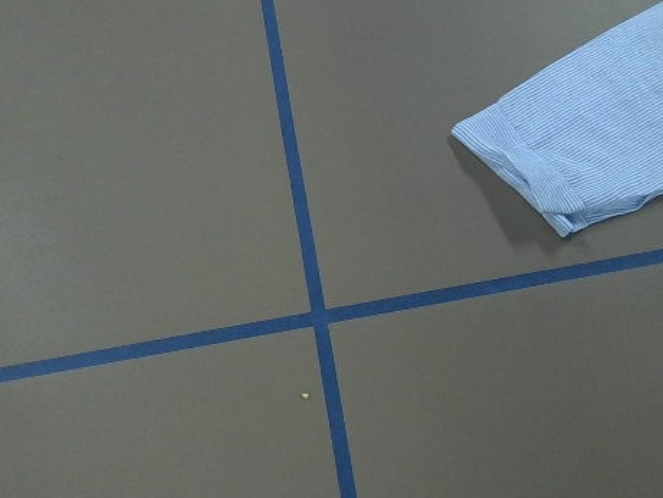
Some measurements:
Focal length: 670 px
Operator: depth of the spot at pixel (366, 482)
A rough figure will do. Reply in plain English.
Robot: The z-distance from the camera to the spot at pixel (366, 482) is 42 cm.
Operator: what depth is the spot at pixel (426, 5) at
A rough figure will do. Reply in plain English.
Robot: Along the camera's viewing axis, the spot at pixel (426, 5) is 54 cm out.
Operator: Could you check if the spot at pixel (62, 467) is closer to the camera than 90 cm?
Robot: Yes
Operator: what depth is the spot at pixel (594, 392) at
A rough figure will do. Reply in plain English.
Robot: The spot at pixel (594, 392) is at a depth of 43 cm.
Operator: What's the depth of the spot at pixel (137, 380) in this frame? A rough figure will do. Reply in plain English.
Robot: In camera coordinates, the spot at pixel (137, 380) has a depth of 45 cm.
